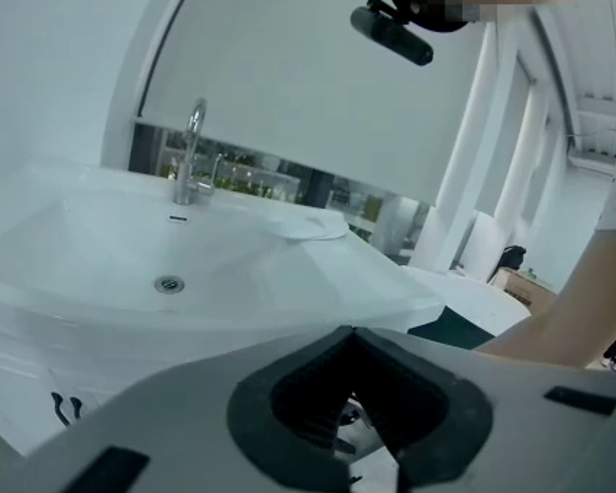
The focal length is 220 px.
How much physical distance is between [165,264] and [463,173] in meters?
1.434

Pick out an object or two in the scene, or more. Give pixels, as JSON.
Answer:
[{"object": "sink", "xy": [102, 244]}]

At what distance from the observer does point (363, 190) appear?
1460mm

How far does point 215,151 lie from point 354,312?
3.212ft

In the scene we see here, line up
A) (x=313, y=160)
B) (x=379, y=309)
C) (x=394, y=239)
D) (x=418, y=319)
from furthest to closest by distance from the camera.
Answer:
(x=394, y=239), (x=313, y=160), (x=418, y=319), (x=379, y=309)

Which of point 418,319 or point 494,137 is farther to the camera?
point 494,137

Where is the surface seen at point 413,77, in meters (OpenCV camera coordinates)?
(0.483, -0.817, 0.787)

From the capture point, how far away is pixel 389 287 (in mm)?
427

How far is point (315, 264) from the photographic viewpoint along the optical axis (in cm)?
48.5

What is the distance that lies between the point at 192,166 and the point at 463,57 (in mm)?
1511

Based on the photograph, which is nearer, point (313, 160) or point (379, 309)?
point (379, 309)

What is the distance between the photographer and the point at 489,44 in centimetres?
75.1

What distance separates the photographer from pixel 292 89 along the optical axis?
684 millimetres

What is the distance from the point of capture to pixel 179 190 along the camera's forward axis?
0.518 metres

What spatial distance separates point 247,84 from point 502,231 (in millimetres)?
2232

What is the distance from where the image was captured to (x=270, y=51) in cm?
59.7

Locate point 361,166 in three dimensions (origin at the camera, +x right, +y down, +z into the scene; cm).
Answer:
(23.5, -36.3, 92.0)

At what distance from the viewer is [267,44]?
582 millimetres
